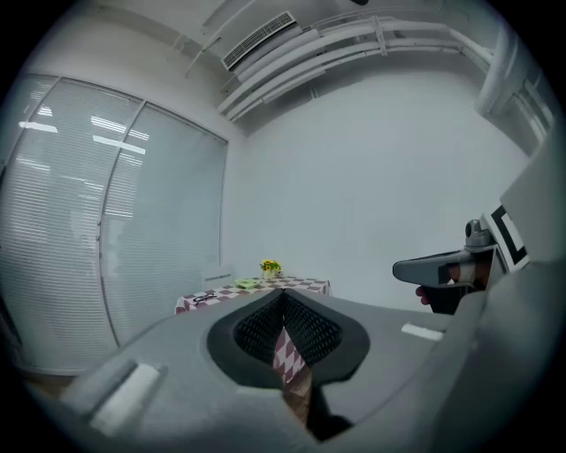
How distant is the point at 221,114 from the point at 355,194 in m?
1.866

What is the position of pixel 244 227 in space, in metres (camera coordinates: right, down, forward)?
(-0.433, 0.023, 1.463)

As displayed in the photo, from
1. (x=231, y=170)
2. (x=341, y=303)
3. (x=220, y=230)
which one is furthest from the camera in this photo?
(x=231, y=170)

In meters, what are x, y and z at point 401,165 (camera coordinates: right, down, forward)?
(0.850, -0.436, 0.719)

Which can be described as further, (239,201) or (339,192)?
(239,201)

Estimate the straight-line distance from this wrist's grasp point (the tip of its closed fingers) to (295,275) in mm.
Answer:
1046

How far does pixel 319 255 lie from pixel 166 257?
1.244 metres

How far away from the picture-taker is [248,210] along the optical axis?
4.766ft

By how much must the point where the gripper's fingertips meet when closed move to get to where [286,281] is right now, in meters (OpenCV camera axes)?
(0.021, 0.376, 0.864)

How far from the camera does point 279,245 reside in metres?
1.202

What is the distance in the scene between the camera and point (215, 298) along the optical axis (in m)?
0.632

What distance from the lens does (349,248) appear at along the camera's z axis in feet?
2.908

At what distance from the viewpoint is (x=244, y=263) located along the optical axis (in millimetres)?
1413

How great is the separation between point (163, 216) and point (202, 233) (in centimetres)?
39.5

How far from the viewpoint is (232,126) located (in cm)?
149.9

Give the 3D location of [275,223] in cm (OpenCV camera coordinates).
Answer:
(-7.2, -2.2, 124.6)

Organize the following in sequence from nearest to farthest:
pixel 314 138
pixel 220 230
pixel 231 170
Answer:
pixel 314 138, pixel 220 230, pixel 231 170

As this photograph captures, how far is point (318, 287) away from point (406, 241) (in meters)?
0.656

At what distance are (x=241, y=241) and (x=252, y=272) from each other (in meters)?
0.366

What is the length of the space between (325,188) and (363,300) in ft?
2.942

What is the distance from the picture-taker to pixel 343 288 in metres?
0.872

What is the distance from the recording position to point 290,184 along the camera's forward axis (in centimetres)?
120.3

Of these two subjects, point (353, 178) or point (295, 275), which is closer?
point (353, 178)

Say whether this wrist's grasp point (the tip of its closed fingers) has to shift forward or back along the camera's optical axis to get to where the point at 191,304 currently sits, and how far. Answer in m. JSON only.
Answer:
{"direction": "forward", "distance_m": 0.413}

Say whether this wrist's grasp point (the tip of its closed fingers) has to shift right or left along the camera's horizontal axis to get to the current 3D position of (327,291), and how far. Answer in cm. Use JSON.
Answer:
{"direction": "right", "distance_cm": 31.6}

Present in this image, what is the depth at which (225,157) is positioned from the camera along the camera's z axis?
1436 millimetres

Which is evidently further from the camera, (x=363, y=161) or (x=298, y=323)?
(x=363, y=161)
